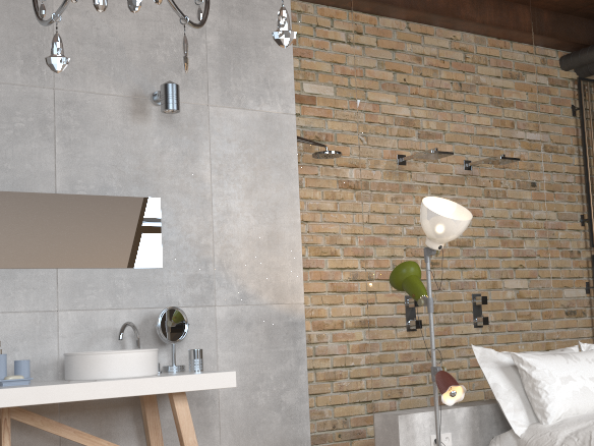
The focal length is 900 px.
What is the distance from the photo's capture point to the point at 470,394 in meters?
5.05

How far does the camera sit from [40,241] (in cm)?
454

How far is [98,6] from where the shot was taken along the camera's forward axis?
8.24ft

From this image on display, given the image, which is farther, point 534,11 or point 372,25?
point 534,11

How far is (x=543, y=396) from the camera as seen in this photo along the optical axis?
455 centimetres

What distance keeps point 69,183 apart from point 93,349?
850 millimetres

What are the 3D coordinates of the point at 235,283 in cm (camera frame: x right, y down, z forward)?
(-34, 34, 508)

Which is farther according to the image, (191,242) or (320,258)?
(320,258)

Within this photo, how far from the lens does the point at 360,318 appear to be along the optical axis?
6.01 meters

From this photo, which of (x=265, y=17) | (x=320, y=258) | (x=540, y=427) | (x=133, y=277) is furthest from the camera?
(x=320, y=258)

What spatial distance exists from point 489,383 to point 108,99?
2.51 meters

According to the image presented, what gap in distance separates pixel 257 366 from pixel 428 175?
1.44m

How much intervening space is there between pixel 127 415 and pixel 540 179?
2.85m

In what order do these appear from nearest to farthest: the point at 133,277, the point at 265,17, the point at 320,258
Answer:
the point at 133,277
the point at 265,17
the point at 320,258

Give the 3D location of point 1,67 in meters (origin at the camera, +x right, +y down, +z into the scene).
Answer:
(-1.46, -0.77, 4.55)

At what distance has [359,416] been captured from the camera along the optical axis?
591cm

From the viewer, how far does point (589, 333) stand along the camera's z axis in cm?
563

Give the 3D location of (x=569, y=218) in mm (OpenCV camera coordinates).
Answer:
(1731, -29, 5659)

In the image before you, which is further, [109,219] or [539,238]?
[539,238]

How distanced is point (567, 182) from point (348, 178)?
144 cm

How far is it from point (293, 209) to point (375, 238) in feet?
2.26

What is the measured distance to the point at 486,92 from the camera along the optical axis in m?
5.41

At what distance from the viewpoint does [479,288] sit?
5.18 metres
